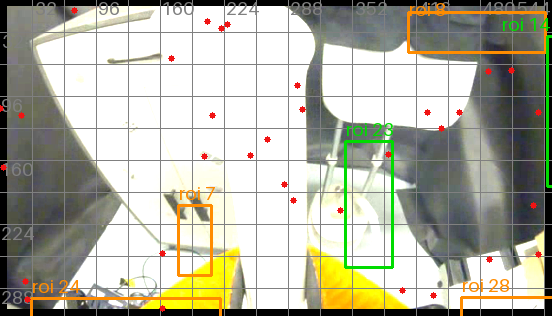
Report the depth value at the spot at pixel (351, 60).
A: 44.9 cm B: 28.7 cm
A
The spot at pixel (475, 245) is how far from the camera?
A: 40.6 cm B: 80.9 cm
B
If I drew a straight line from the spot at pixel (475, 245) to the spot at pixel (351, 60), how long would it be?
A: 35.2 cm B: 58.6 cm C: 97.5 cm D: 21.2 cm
C
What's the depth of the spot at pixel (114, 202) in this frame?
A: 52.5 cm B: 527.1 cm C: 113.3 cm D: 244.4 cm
C
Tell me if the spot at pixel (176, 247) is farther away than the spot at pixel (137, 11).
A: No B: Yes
B
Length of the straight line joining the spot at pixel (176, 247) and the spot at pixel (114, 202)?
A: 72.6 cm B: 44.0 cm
B
